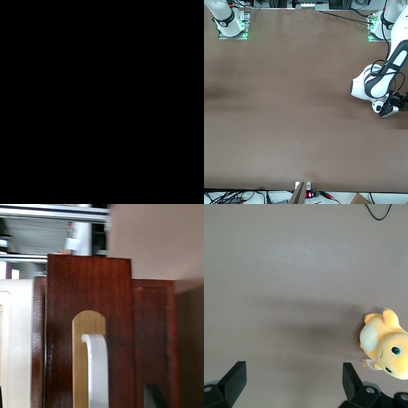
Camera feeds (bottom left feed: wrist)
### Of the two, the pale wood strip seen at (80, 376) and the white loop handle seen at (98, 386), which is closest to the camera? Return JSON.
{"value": "white loop handle"}

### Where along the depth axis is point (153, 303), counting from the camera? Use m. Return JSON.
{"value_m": 0.35}

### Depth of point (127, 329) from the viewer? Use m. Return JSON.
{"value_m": 0.23}

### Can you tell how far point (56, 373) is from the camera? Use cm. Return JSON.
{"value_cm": 21}

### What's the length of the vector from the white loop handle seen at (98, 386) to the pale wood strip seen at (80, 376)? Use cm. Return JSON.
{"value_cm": 3}

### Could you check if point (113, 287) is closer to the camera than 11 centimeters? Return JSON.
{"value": false}

